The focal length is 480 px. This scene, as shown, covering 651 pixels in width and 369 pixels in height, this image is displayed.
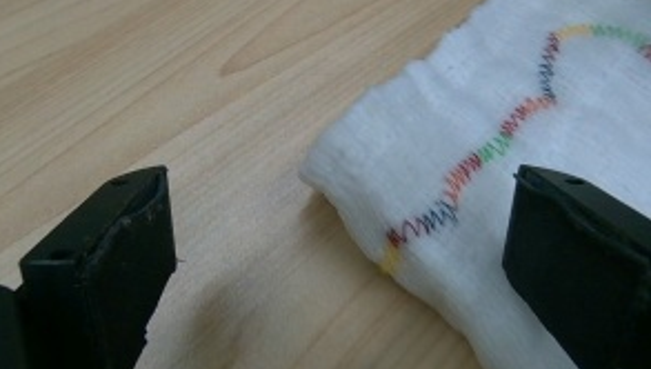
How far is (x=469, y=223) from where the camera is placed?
0.333ft

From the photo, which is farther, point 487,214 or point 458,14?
point 458,14

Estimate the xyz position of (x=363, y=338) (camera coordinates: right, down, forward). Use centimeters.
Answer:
(0.9, 3.6, 11.1)

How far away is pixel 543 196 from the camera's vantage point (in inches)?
3.44

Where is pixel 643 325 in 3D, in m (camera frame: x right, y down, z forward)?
(0.046, 0.020, 0.070)

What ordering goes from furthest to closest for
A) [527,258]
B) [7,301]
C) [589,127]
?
[589,127] > [527,258] > [7,301]

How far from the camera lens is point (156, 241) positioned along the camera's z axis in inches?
3.43

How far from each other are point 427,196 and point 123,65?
0.102 metres

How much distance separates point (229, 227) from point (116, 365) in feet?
0.180

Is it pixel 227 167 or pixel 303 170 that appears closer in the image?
pixel 303 170

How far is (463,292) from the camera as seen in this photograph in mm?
96

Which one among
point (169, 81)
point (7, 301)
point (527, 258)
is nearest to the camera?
point (7, 301)

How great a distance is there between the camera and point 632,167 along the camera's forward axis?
0.114 metres

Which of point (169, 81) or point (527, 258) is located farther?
point (169, 81)

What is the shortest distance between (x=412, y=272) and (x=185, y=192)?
0.210ft

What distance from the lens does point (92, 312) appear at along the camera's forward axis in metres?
0.066

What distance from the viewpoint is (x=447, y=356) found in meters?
0.110

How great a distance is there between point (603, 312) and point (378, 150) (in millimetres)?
52

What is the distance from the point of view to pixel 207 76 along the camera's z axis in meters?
0.146

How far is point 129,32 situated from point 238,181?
0.066m

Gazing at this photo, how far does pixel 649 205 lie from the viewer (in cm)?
10.8

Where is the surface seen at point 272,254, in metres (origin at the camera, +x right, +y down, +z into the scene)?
(-0.014, 0.018, 0.120)

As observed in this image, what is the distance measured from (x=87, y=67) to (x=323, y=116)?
7.4 cm
